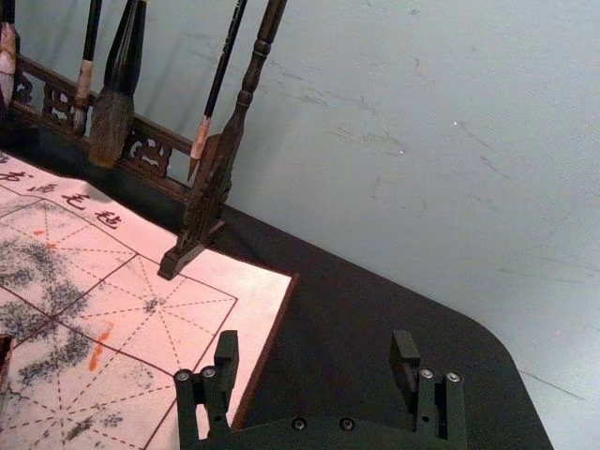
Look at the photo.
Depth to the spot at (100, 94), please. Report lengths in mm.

Around 304 millimetres.

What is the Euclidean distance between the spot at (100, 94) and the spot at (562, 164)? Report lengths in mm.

Around 459 millimetres.

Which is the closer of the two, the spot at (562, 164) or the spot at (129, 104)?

The spot at (129, 104).

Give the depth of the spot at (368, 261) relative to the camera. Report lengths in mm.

Around 473 millimetres.

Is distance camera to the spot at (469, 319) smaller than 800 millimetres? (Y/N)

Y.

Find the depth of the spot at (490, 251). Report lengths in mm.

Around 442 millimetres.

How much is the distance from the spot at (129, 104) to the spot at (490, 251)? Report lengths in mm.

Around 419 millimetres.

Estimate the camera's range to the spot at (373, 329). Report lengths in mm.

Around 372 millimetres.

